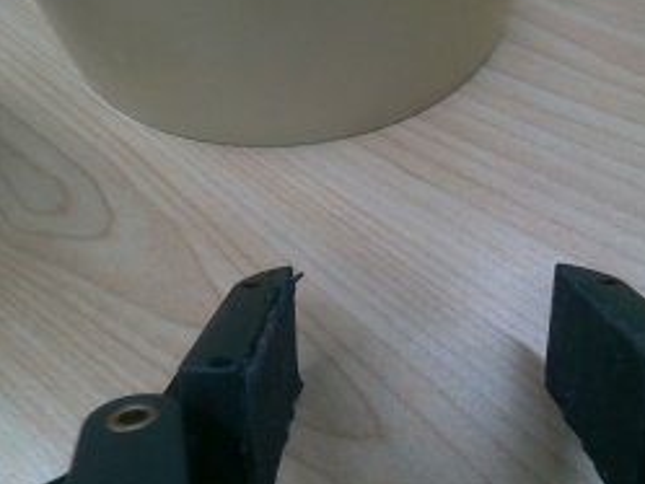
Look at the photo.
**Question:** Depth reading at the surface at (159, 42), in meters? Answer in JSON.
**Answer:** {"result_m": 0.122}

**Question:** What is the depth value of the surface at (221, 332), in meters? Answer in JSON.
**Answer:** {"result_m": 0.073}

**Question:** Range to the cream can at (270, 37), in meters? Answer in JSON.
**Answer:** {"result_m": 0.117}

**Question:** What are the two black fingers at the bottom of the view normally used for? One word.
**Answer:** Gripping

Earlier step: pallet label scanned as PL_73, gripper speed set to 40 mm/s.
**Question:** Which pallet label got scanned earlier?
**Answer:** The pallet label scanned earlier was PL_73.

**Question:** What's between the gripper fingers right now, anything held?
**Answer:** Nothing is held; the fingers are open with only the wood-grain surface visible between them.

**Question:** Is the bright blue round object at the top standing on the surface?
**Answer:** It is standing on the surface, but it's a beige or tan colour, not bright blue.

